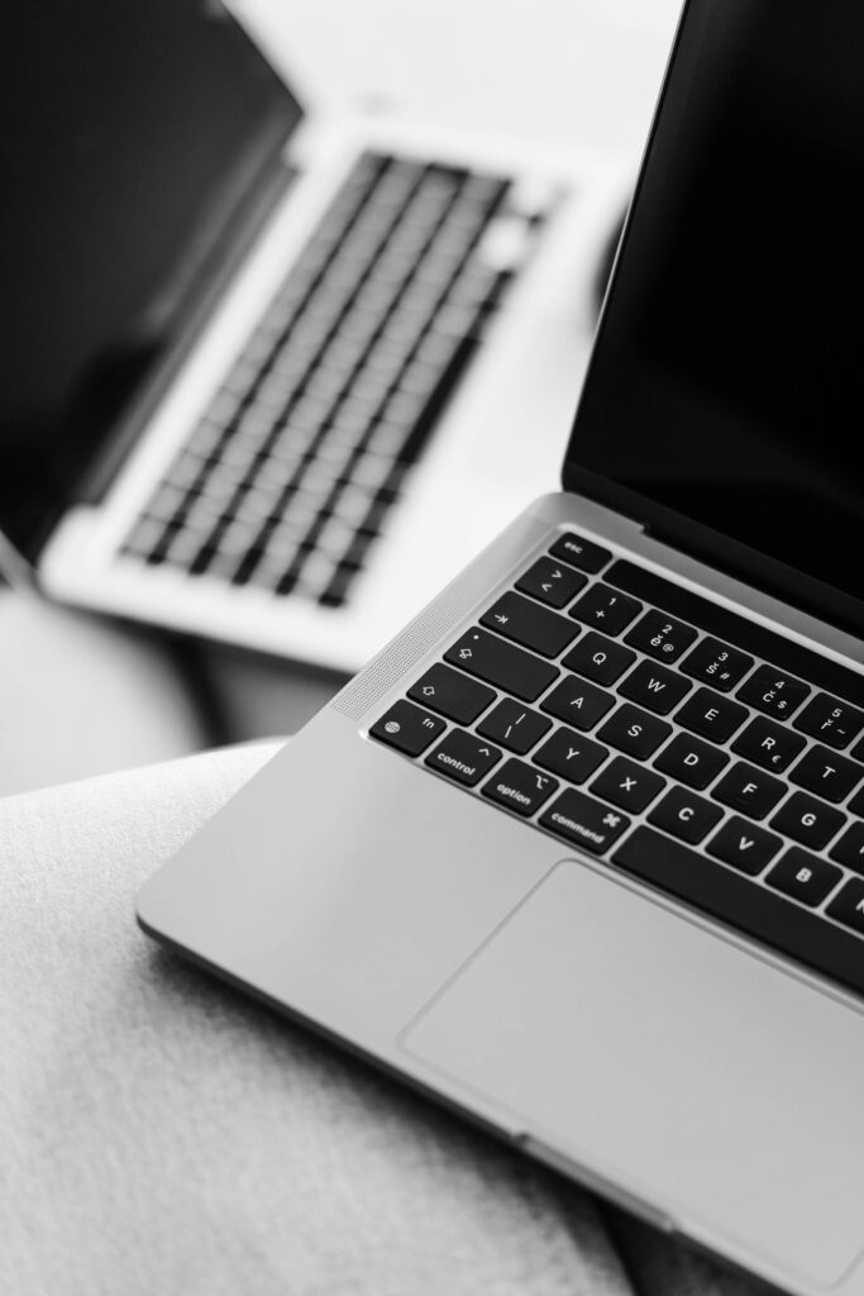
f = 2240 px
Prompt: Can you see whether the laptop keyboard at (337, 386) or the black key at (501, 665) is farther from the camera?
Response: the laptop keyboard

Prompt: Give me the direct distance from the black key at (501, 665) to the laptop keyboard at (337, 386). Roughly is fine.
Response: approximately 9 inches

